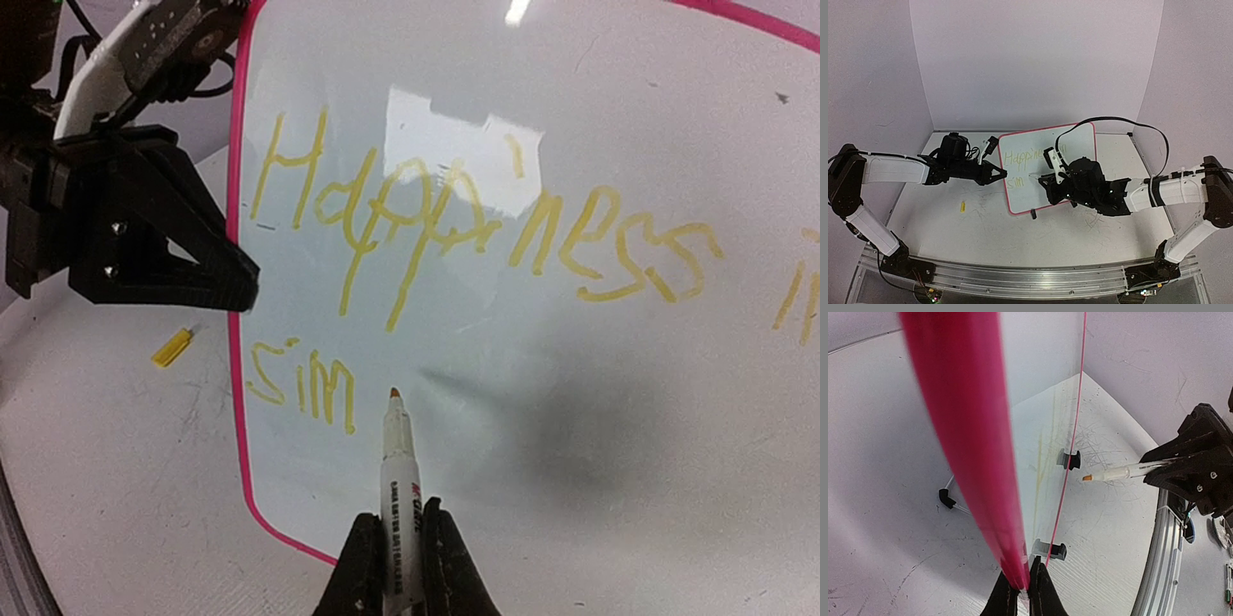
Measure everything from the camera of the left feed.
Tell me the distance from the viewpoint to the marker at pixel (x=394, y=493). 9.8 centimeters
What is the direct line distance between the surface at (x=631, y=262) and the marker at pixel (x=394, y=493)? 9.6 centimeters
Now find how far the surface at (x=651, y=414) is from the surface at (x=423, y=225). 10.3 centimeters
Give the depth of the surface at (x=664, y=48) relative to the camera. 10.2 centimeters
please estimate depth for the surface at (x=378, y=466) 18.2 centimeters
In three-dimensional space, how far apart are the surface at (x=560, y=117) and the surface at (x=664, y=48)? 4.2 centimeters
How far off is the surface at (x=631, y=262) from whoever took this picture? 12.3 centimeters
